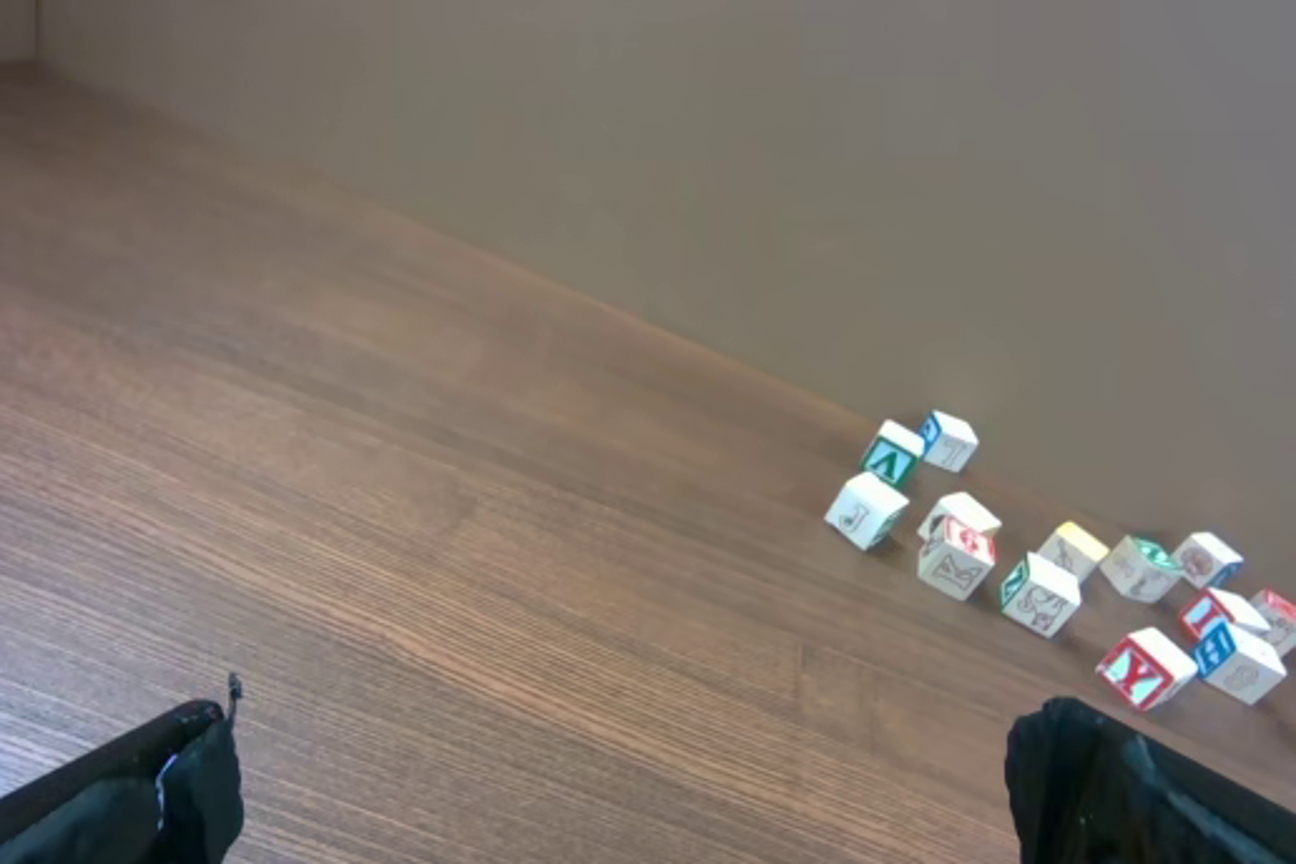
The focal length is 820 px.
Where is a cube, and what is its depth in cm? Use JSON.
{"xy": [1149, 666], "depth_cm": 43.1}
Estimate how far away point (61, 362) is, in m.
0.35
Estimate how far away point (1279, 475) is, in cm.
58.9
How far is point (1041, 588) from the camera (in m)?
0.45
